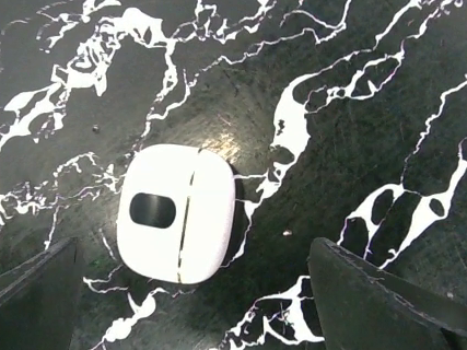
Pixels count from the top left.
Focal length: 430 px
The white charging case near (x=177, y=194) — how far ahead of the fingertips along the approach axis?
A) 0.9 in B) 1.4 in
A)
